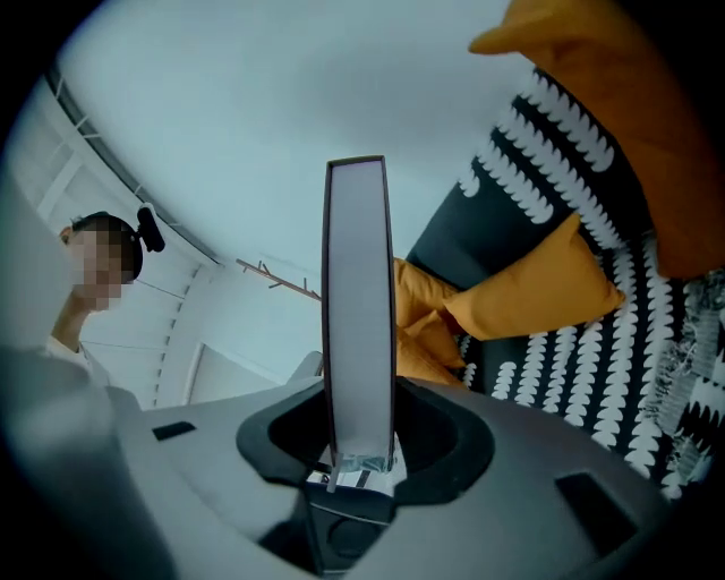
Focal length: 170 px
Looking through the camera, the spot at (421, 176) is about 33 cm away.
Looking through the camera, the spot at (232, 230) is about 93 cm away.
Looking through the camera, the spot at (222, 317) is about 166 cm away.
